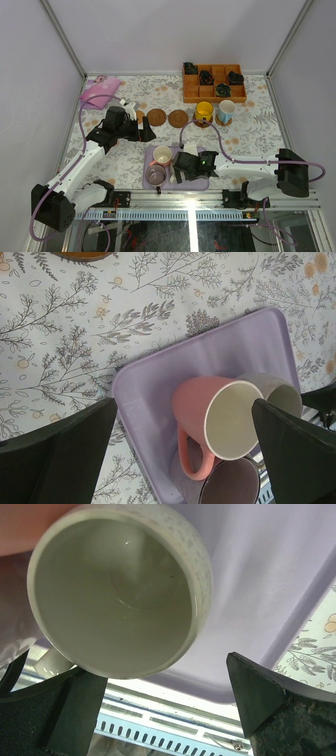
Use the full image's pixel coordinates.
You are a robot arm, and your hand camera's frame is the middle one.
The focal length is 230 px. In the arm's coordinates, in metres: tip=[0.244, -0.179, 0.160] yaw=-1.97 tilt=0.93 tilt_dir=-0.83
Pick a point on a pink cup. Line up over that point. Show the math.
Pink cup: pixel (217, 422)
Going straight down, the gripper lands at: (127, 381)
Offset right in the picture ≈ 0.095 m
Offset up in the picture ≈ -0.050 m
Picture right, in the arm's axes = (cos(yaw), sin(yaw)) = (cos(-1.97), sin(-1.97)) = (-0.389, -0.921)
Picture up, in the arm's axes = (-sin(yaw), cos(yaw)) = (0.921, -0.389)
Move = offset right * picture right + offset up * picture up = 0.095 * (-0.389, -0.921) + (-0.050) * (0.921, -0.389) = (-0.083, -0.068) m
Target = tip + move = (0.244, -0.179) + (-0.083, -0.068) = (0.161, -0.247) m
Length of the move = sqrt((-0.083)^2 + (-0.068)^2) = 0.107 m
Lined up before moving (within 0.02 m)? 0.107 >= 0.02, so no
